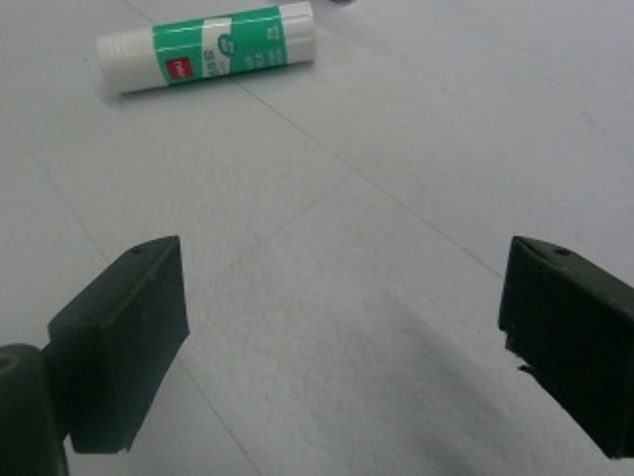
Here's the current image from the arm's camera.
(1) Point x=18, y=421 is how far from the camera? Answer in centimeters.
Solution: About 5.0 cm.
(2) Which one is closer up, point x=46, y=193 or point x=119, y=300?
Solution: Point x=119, y=300.
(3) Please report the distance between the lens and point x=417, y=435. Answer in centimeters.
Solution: About 11.8 cm.
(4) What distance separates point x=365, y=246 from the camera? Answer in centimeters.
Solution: About 15.0 cm.
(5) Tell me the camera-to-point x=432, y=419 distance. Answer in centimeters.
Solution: About 12.0 cm.
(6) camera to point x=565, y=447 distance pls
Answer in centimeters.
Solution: About 11.5 cm.
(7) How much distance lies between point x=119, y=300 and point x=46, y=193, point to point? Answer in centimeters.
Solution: About 13.2 cm.
